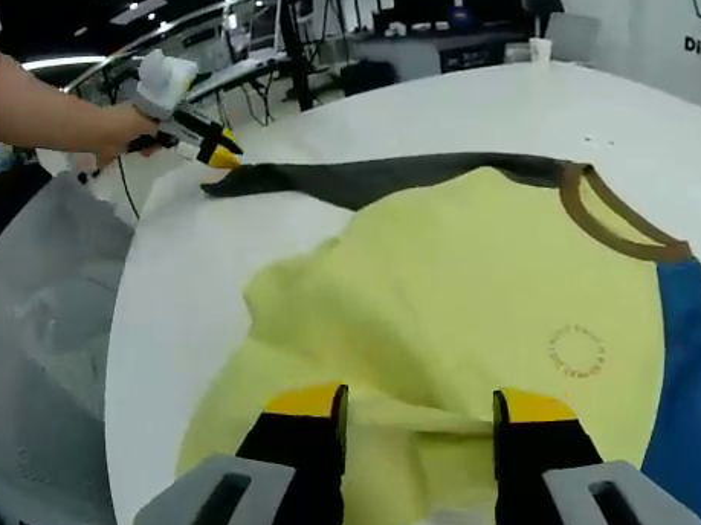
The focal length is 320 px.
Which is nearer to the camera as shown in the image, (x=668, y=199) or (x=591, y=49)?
(x=668, y=199)

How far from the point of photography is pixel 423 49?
1827 millimetres

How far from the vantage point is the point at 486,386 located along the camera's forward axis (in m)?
0.144

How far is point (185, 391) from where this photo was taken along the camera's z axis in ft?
0.627

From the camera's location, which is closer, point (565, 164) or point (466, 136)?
point (565, 164)

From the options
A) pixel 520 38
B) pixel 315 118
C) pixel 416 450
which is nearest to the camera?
pixel 416 450

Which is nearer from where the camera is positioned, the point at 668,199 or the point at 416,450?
the point at 416,450

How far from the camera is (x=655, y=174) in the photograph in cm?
22.9

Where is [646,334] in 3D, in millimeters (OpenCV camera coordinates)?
(169, 48, 126)

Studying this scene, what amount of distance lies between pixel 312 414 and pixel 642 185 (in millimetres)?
355

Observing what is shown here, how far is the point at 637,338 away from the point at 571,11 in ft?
8.628

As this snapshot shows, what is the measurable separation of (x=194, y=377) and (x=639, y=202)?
40.1 cm

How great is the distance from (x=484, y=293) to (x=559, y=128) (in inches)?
12.65

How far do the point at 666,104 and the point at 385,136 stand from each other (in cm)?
66.3

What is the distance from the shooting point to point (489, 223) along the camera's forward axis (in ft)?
0.756

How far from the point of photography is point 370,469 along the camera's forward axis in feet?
0.391

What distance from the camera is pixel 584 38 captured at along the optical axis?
1294mm

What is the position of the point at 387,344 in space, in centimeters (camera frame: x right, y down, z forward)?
(1.7, 4.0, 15.3)

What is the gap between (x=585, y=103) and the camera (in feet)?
1.357

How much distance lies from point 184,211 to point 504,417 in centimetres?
44.2

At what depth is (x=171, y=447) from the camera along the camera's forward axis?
0.523 feet

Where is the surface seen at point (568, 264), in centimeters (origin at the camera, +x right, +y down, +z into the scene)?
(14.5, 0.4, 18.1)

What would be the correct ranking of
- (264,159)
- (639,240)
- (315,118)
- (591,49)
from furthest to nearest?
(591,49) → (315,118) → (264,159) → (639,240)
